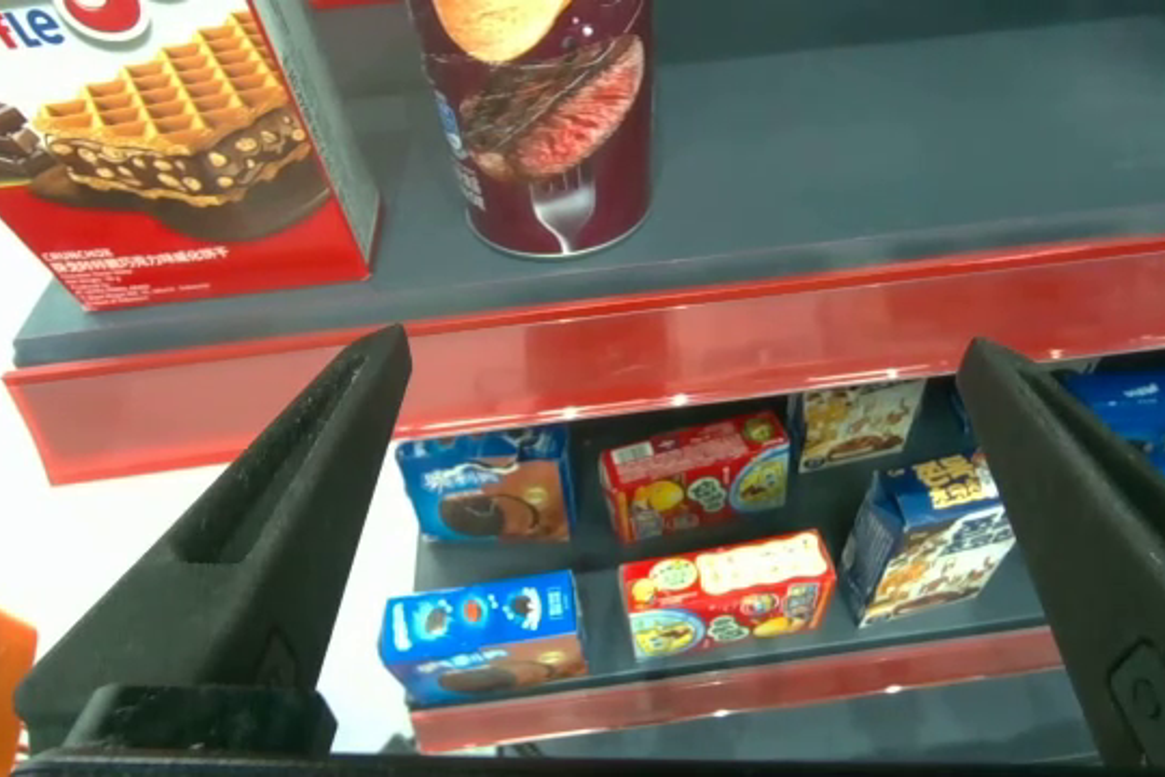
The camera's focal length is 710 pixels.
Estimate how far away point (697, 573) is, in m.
0.45
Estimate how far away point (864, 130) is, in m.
0.25
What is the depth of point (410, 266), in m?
0.21
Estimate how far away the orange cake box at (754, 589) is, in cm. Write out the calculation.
Physical size ≈ 13.2 cm
Opposite edges: (628, 613), (833, 575)
Size in the image = sqrt((833 - 628)^2 + (613 - 575)^2) = 208 px
Depth = focal length * physical size / size in the image = 710 * 13.2 / 208 = 45.1 cm
